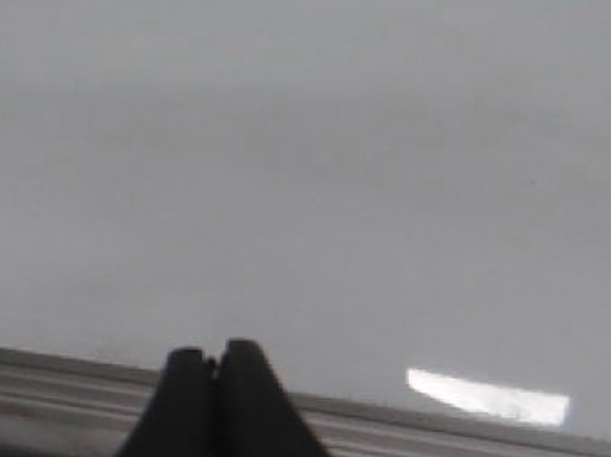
Prompt: 30 centimeters — is the spot at pixel [200, 61] closer than that to the camera?
Response: Yes

Prompt: 30 centimeters — is the spot at pixel [565, 188] closer than that to the camera?
Response: Yes

Prompt: 10 centimeters — is the spot at pixel [513, 88] closer than that to the camera?
Response: No

Prompt: 42 centimeters — is the spot at pixel [13, 59] closer than that to the camera?
Response: Yes

Prompt: 10 centimeters — is the spot at pixel [288, 290] closer than that to the camera?
Response: No

